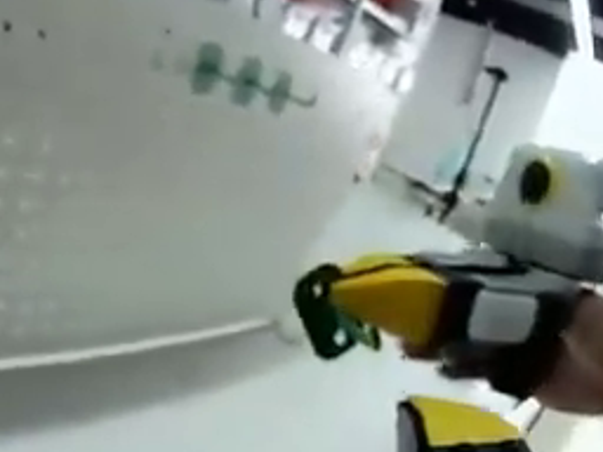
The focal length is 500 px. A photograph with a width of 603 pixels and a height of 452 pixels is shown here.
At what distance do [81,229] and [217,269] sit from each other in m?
0.20

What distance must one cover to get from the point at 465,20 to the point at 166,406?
19.162 ft

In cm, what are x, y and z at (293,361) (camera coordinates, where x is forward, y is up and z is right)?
(66.3, -18.1, -0.5)

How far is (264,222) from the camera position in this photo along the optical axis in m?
0.58

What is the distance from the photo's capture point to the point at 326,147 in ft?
1.99

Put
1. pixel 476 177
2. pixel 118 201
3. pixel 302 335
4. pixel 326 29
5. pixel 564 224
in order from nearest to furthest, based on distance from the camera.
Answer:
pixel 564 224 < pixel 118 201 < pixel 302 335 < pixel 326 29 < pixel 476 177

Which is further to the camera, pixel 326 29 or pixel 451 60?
pixel 451 60

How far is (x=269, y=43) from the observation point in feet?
1.47

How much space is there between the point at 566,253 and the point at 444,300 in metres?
0.09

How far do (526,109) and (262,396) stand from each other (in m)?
5.50

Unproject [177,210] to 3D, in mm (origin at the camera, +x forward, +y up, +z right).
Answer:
(466, 14, -117)

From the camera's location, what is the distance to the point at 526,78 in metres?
5.17

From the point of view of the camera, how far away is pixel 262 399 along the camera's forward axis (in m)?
0.56

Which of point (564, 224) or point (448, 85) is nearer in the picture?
point (564, 224)

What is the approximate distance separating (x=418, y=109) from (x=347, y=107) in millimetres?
5161

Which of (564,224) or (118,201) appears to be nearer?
(564,224)

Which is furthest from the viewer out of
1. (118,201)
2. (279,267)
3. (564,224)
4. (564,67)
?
(564,67)

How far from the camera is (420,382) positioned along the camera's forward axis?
765 mm

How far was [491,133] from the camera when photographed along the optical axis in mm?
5322

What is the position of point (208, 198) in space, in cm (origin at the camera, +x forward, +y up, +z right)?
(49.1, 2.7, -9.2)

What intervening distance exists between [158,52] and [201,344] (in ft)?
1.22

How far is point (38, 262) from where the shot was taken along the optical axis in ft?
1.23

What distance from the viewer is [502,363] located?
277 millimetres
